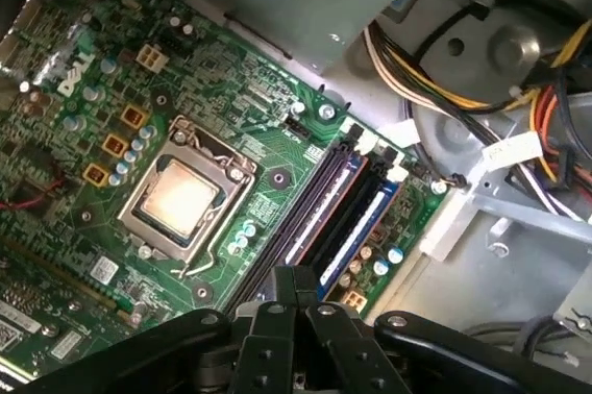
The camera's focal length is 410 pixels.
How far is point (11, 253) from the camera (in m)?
0.21
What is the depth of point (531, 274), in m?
0.24
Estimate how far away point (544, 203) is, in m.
0.20
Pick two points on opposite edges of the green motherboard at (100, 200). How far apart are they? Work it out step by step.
Real span ≈ 17.6 cm
Edge pixels: (1, 357), (214, 23)
Span in the image = √((214 − 1)² + (357 − 23)²) = 396 px
